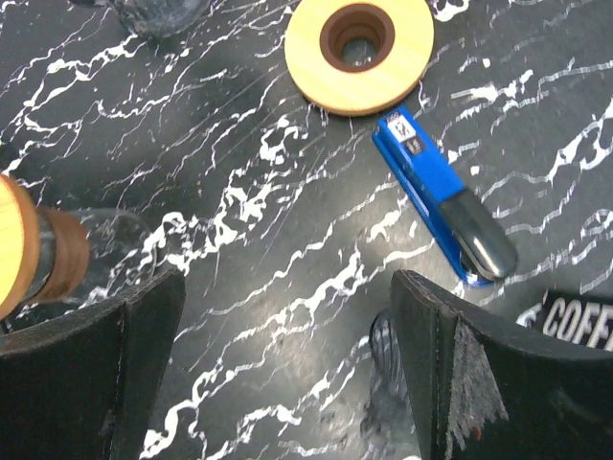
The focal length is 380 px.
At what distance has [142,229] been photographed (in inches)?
13.94

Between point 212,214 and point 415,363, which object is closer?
point 415,363

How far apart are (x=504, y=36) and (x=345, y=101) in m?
0.144

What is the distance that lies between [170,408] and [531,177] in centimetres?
36.3

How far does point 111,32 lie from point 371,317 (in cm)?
37.9

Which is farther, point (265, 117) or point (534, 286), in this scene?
point (265, 117)

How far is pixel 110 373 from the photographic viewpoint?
8.9 cm

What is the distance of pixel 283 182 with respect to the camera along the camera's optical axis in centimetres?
33.2

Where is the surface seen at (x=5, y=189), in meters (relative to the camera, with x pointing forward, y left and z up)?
(0.211, 0.171, 0.025)

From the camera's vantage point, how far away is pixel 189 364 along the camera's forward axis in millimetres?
335

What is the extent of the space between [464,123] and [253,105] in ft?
0.602

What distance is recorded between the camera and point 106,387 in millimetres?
88

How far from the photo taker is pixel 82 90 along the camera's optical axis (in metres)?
0.380

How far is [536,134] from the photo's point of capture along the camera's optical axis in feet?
0.971

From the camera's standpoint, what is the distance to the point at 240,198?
1.110 feet

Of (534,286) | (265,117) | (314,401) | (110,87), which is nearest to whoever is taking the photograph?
(534,286)

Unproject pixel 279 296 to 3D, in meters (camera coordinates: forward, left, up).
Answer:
(0.324, 0.024, -0.054)

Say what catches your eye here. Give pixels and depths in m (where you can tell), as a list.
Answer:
- dark glass cone [382, 348]
- coffee filter box [579, 317]: 0.228 m
